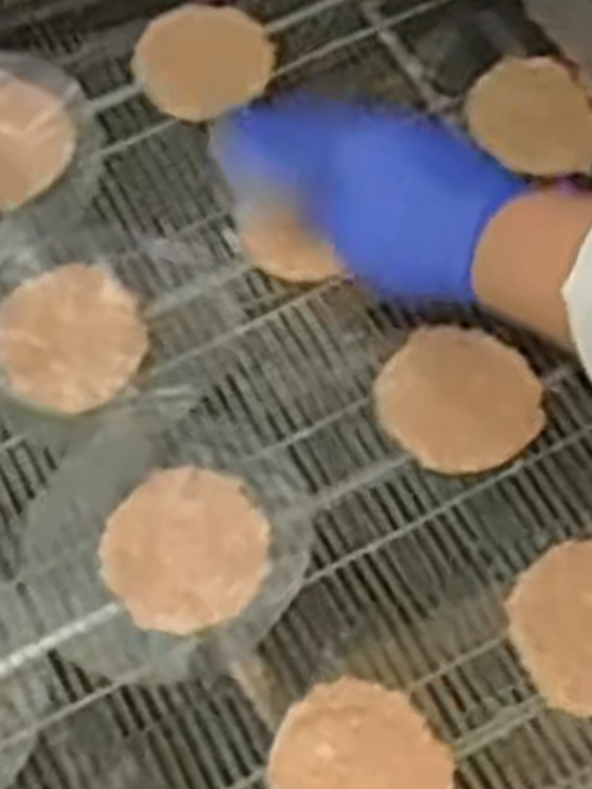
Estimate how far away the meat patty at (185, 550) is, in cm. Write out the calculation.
Edges: (98, 550), (271, 550)
Physical size ≈ 7.5 cm
Size in the image = 271 - 98 = 173 px
Focal length ≈ 1450 px
Distance from the camera = focal length · physical size / size in the image = 1450 · 7.5 / 173 = 62.9 cm
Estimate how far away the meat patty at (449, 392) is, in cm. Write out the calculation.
Edges: (373, 401), (544, 401)
Physical size ≈ 7.8 cm
Size in the image = 544 - 373 = 171 px
Distance from the camera = focal length · physical size / size in the image = 1450 · 7.8 / 171 = 66.1 cm
